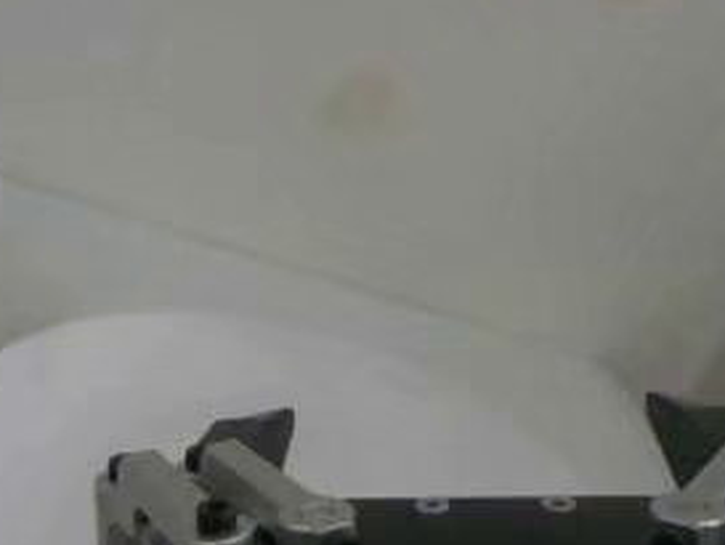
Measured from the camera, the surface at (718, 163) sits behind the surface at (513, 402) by 96 millimeters.
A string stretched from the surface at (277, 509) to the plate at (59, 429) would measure 261 millimeters.
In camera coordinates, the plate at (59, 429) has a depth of 392 millimeters.
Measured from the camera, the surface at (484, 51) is 670 millimeters away.
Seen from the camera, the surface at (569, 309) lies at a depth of 739 millimeters.
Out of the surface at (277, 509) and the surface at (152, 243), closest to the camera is the surface at (277, 509).
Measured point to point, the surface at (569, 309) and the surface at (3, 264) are 439 millimeters apart.
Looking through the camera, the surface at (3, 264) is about 547 millimeters away.
